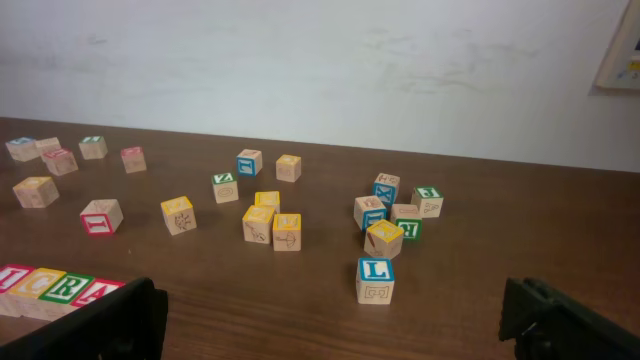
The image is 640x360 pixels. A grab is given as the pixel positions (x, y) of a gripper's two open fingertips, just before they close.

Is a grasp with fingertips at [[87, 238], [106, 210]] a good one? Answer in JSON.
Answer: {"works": true}

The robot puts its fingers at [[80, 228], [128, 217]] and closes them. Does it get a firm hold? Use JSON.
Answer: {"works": true}

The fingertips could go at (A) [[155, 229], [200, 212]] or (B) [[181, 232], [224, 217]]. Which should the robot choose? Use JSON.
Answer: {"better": "A", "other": "slips"}

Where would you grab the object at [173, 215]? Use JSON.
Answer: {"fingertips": [[156, 228], [200, 214]]}

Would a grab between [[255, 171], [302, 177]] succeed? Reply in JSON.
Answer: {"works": false, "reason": "blocked"}

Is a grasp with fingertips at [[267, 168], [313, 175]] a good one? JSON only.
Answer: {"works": true}

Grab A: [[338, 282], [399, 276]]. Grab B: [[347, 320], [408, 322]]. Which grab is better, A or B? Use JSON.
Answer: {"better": "A", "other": "misses"}

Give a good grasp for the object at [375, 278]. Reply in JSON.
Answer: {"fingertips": [[344, 287], [399, 288]]}

